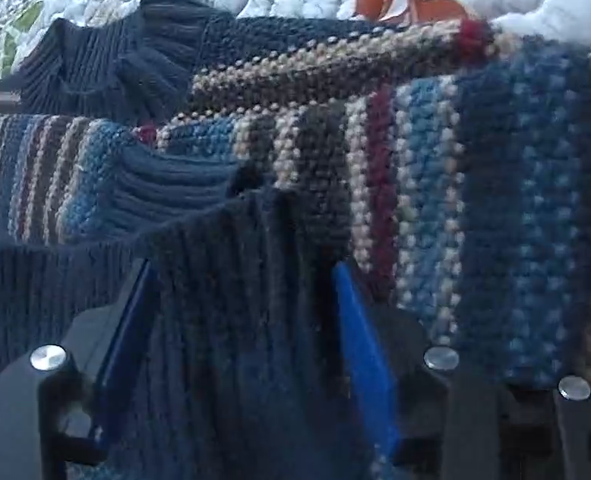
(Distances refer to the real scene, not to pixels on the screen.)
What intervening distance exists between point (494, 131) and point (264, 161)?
7.1 cm

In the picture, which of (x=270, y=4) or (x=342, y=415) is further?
(x=270, y=4)

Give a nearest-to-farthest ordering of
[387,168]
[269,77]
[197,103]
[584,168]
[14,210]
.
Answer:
[584,168] → [387,168] → [269,77] → [197,103] → [14,210]

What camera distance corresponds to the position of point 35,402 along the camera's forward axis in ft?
0.216

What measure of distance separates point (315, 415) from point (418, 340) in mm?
44

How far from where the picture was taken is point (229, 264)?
13.0 cm

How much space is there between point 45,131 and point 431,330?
0.683ft

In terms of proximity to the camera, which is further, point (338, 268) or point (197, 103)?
point (197, 103)

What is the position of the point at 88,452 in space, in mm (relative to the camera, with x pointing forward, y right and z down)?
(65, -32, 36)

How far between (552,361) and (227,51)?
0.145 meters

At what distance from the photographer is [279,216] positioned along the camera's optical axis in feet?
0.408

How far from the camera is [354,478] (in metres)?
0.109

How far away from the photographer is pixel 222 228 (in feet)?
0.432

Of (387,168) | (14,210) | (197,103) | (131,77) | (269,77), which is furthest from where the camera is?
(14,210)

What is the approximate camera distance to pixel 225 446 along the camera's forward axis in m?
0.122

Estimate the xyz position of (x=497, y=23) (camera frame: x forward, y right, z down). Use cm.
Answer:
(11.2, 5.9, -5.8)

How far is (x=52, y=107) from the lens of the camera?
0.248 meters

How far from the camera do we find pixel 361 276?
11.0 cm

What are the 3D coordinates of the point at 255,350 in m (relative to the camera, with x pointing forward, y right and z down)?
(0.126, -0.010, 0.031)

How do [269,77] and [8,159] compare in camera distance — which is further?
[8,159]

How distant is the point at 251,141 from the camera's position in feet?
0.470

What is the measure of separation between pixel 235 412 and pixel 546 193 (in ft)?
0.312

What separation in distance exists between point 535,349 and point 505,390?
0.47 inches
